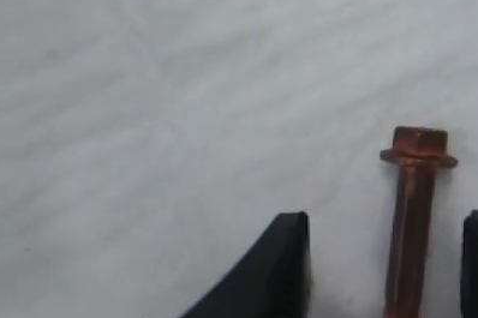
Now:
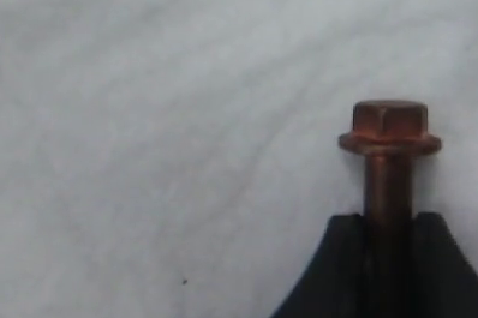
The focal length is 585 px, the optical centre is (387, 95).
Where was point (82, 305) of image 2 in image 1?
[208, 280]
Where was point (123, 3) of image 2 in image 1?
[251, 53]
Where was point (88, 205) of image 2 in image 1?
[217, 203]
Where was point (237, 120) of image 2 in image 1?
[329, 142]
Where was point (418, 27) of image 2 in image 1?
[468, 75]
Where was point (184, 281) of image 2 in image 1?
hidden
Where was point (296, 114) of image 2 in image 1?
[373, 139]
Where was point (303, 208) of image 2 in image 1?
[376, 211]
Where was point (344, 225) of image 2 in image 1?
on the gripper
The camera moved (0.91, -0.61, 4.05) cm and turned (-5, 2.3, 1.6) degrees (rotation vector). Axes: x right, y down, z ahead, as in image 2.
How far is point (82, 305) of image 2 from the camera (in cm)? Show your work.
In image 1: (208, 280)
Lens distortion: small
With the camera's turn undone = (208, 280) rotated by (5, -2.3, -1.6) degrees = (191, 232)
Disparity in x = 191 − 82 = 109 px
Pixels from centre = 191 − 387 = -196 px
Depth = (focal length × move right − pixels from centre × move ahead) ÷ disparity = (585 × 0.91 − (-196) × 4.05) ÷ 109 = (532.35 − (-793.8)) ÷ 109 = 1326.15 ÷ 109 = 12.2 cm
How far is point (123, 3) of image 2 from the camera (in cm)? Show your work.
In image 1: (251, 53)
Lens distortion: small
With the camera's turn undone = (251, 53) rotated by (5, -2.3, -1.6) degrees = (223, 5)
Disparity in x = 223 − 123 = 100 px
Pixels from centre = 223 − 387 = -164 px
Depth = (focal length × move right − pixels from centre × move ahead) ÷ disparity = (585 × 0.91 − (-164) × 4.05) ÷ 100 = (532.35 − (-664.2)) ÷ 100 = 1196.55 ÷ 100 = 12.0 cm
